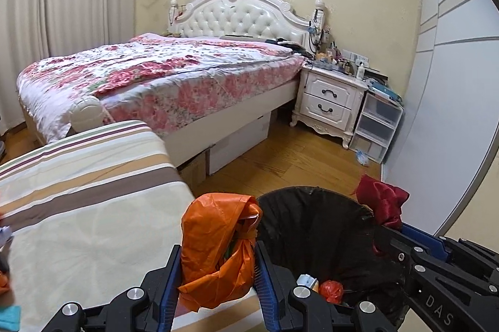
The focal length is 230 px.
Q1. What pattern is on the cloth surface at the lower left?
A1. It has brown, tan and dark red stripes on a cream background.

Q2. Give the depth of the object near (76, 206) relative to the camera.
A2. 20.0 cm.

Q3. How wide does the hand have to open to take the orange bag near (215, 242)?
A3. 3.4 cm.

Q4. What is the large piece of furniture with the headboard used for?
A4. sleeping

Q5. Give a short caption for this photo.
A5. A robot gripper holds a crumpled orange item near a black-lined bin in a bedroom.

